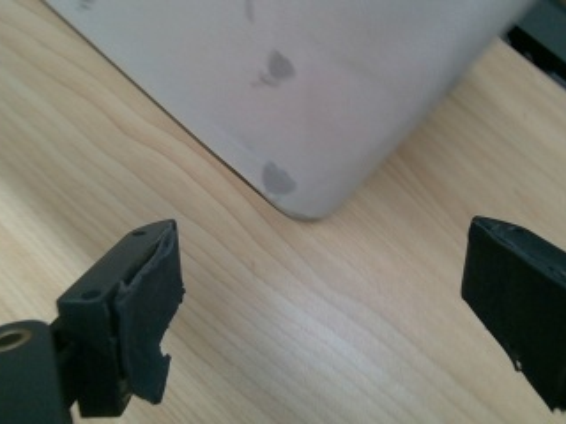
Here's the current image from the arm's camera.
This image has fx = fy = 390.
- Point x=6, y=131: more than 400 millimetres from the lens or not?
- No
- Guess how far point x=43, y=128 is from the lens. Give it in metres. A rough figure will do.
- 0.19 metres
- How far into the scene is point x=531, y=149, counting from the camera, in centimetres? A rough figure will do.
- 30 centimetres
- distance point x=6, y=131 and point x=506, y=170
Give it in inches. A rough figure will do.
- 12 inches
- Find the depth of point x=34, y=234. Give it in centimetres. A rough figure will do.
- 17 centimetres
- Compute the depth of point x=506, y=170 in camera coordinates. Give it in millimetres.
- 279 millimetres
